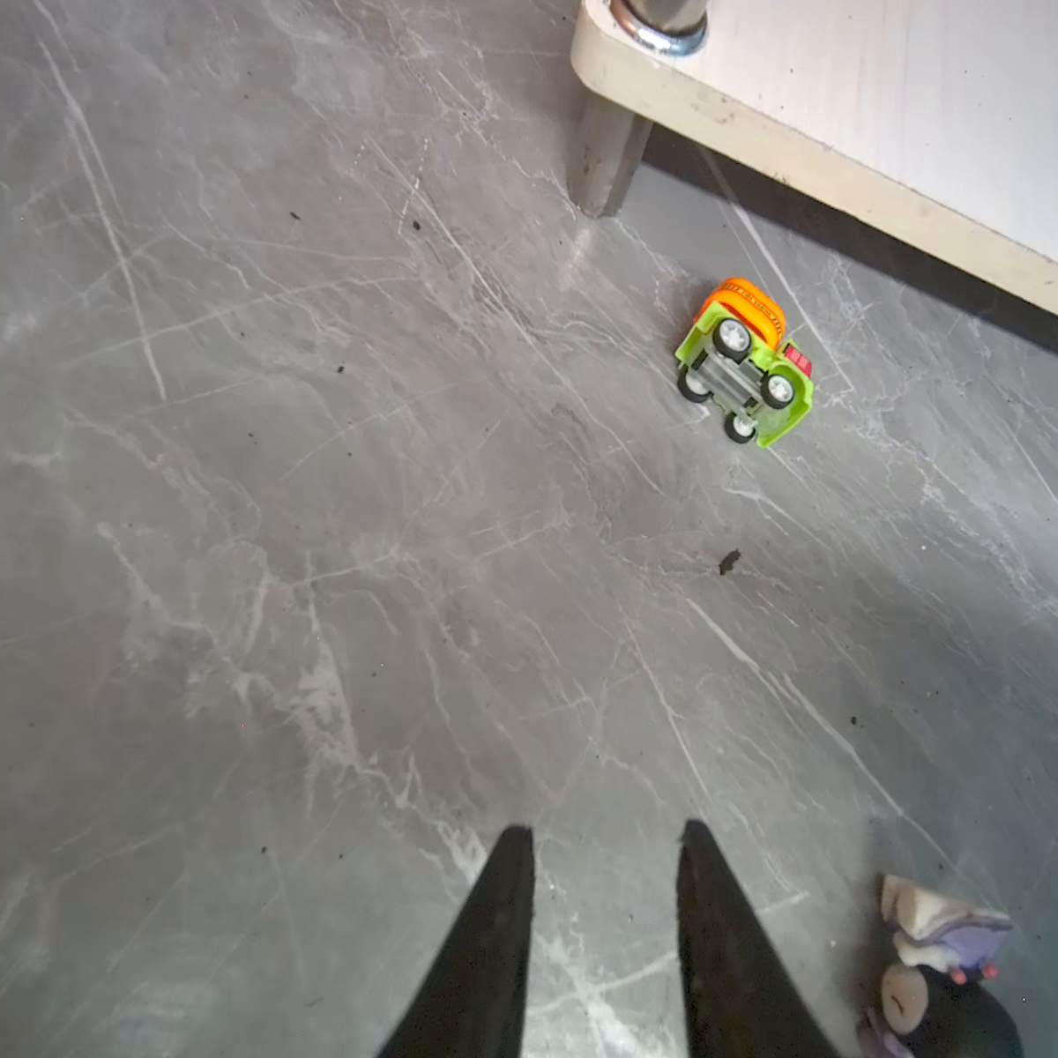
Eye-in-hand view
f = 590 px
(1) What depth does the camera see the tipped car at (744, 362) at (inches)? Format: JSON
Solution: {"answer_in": 8}
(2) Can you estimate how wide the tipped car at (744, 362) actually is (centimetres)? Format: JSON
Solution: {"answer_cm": 5}
